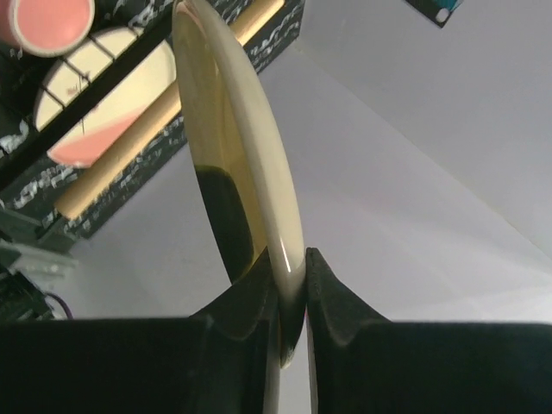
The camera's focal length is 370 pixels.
**The point at x=138, y=270 and the point at x=473, y=100: distance in m? Answer in a sentence.**
Measured point to point, the point at x=138, y=270 and the point at x=473, y=100 are 0.787 m apart.

**Find the distance between the point at x=455, y=229 and the camera. Answer in m. Answer in a sentence.**
From the viewpoint of this photo, the point at x=455, y=229 is 0.904 m away.

**Which is closest to the camera between the point at x=138, y=270 and the point at x=515, y=120? Answer in a sentence.**
Looking at the point at x=138, y=270 and the point at x=515, y=120, the camera sits closer to the point at x=515, y=120.

**Would you say the point at x=395, y=129 sits under 1.2 m away from the camera?**
yep

